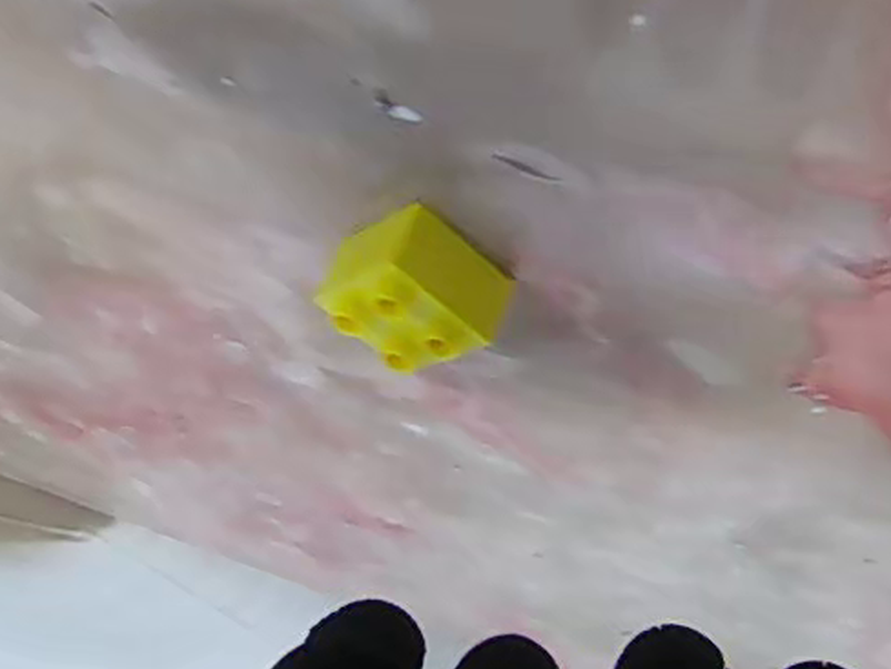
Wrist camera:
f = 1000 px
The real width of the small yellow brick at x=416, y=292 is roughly 41 mm.
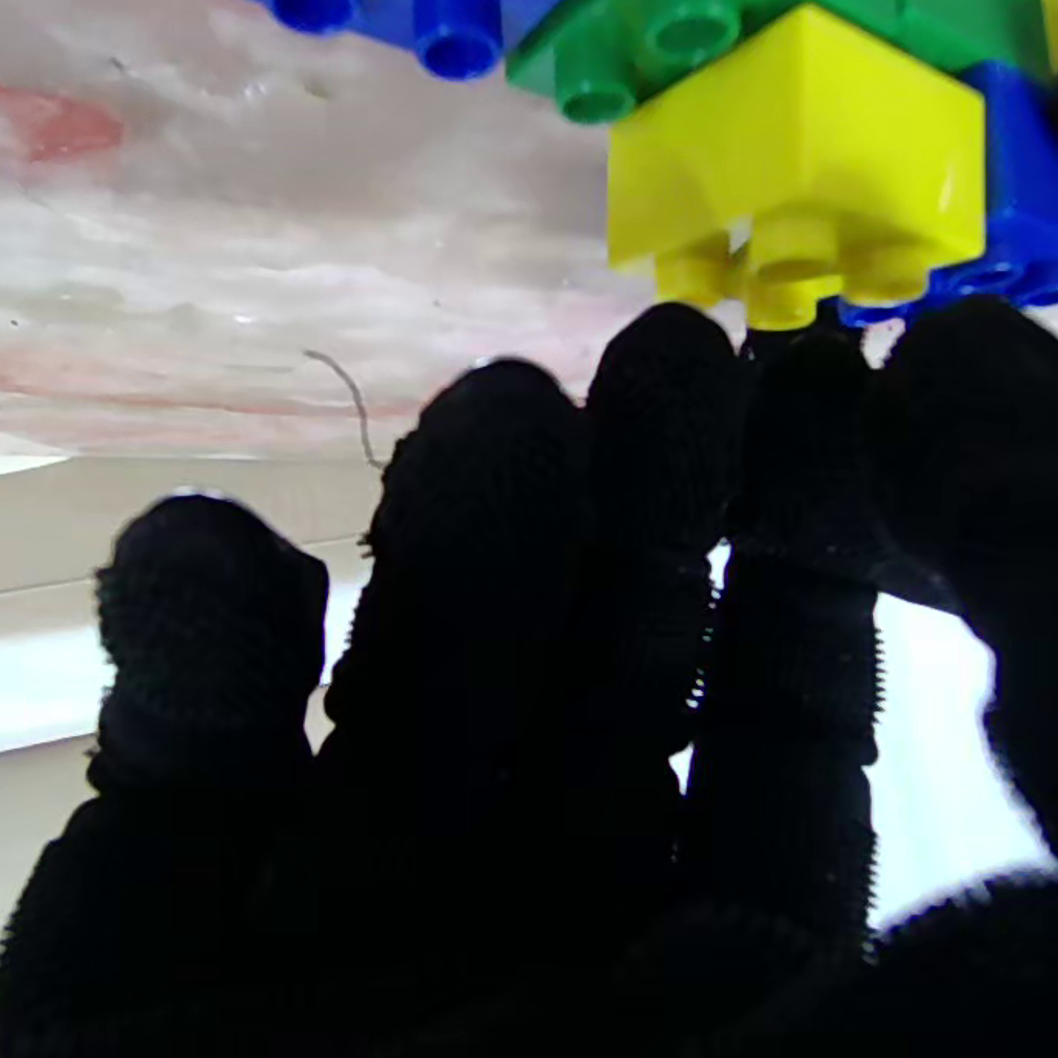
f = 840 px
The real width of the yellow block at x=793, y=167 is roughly 43 mm.
